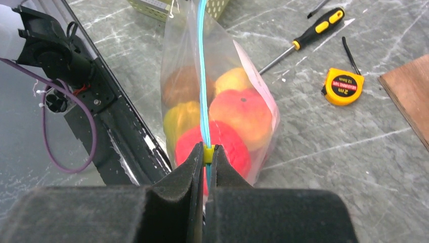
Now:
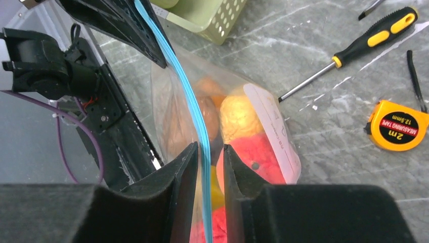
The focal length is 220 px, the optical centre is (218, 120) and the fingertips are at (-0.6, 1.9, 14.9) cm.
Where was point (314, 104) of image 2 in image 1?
[283, 77]
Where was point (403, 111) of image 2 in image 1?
[345, 74]
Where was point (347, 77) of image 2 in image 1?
[304, 57]
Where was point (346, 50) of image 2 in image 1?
[302, 35]
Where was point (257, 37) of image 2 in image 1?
[235, 32]
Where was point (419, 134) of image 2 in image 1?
[358, 89]
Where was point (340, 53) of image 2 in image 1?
[298, 38]
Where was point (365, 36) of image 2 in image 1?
[313, 25]
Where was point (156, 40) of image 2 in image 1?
out of view
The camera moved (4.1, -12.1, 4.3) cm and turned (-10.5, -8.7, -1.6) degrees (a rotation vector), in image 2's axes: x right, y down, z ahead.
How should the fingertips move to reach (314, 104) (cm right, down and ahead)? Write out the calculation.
In image 1: (283, 77)
Lens distortion: small
Without the rotation = (283, 77) rotated by (10.5, 8.7, 1.6) degrees = (328, 31)
Parallax in y = 31 - 104 = -73 px
Pixels from centre = 31 - 120 = -89 px
Depth = (focal length * move down - pixels from centre * move ahead) / parallax = (220 * (-12.1) - (-89) * 4.3) / (-73) = (-2662 - (-382.7)) / (-73) = -2279.3 / (-73) = 31.2 cm
Right of the camera ~ 13.8 cm
Down from the camera ~ -2.3 cm
From the fingertips = (right, down, depth) - fingertips = (13.8, -2.3, 31.2) - (-0.6, 1.9, 14.9) = (14.4, -4.2, 16.3) cm
Between the fingers? no
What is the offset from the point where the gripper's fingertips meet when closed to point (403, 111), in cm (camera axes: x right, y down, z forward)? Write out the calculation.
In image 1: (345, 74)
Lens distortion: small
Without the rotation = (345, 74) rotated by (10.5, 8.7, 1.6) degrees = (406, 26)
Parallax in y = 26 - 111 = -85 px
Pixels from centre = 26 - 120 = -94 px
Depth = (focal length * move down - pixels from centre * move ahead) / parallax = (220 * (-12.1) - (-94) * 4.3) / (-85) = (-2662 - (-404.2)) / (-85) = -2257.8 / (-85) = 26.6 cm
Right of the camera ~ 22.7 cm
Down from the camera ~ -1.1 cm
From the fingertips = (right, down, depth) - fingertips = (22.7, -1.1, 26.6) - (-0.6, 1.9, 14.9) = (23.3, -3.0, 11.7) cm
Between the fingers? no
